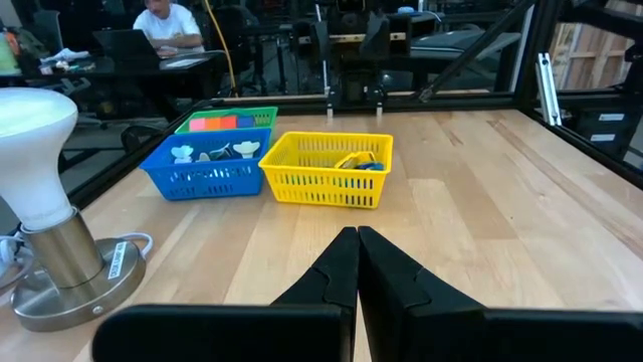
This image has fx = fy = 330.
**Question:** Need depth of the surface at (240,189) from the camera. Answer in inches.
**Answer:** 16.6 inches

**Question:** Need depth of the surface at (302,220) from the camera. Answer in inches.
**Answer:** 14.7 inches

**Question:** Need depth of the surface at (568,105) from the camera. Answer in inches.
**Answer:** 26.1 inches

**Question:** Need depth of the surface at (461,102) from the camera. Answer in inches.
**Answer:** 27.4 inches

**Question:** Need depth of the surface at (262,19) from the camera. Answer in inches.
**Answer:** 106.2 inches

